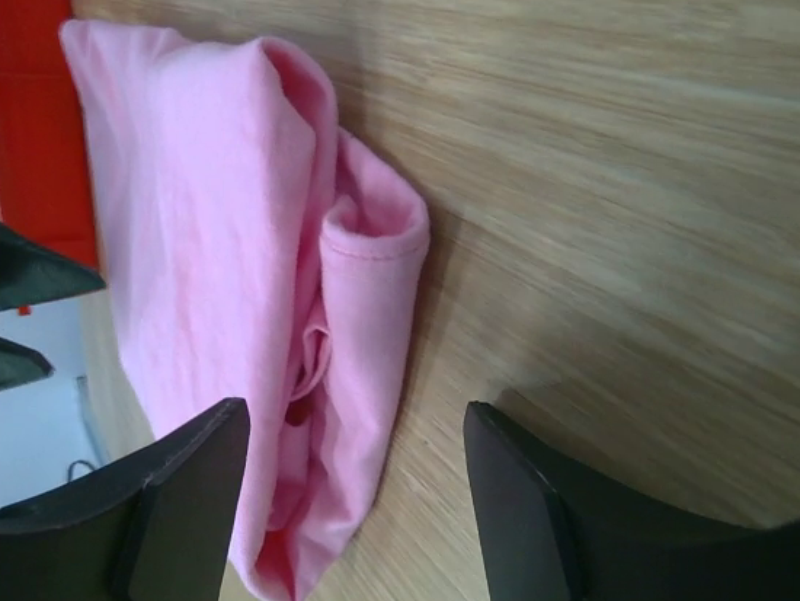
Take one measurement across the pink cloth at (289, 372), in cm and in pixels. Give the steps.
Actual size ~ 18.3 cm
Opposite edges: (228, 45), (326, 568)
Apparent size = sqrt((326 - 228)**2 + (568 - 45)**2) = 532 px
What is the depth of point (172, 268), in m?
0.223
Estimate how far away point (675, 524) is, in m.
0.068
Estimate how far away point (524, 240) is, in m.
0.128
